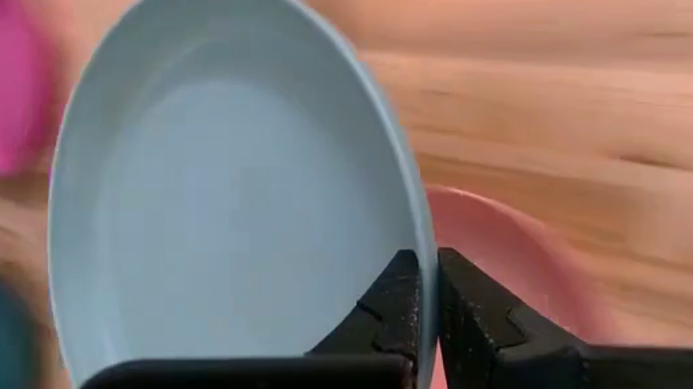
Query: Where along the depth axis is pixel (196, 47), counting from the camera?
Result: I'd say 16.1cm.
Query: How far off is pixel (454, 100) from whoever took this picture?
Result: The depth is 26.5cm.
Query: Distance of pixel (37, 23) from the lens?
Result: Approximately 49.9cm.
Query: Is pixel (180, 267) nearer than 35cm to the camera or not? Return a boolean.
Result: true
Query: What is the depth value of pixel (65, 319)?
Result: I'd say 20.0cm.
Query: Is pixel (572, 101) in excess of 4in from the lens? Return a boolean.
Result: true
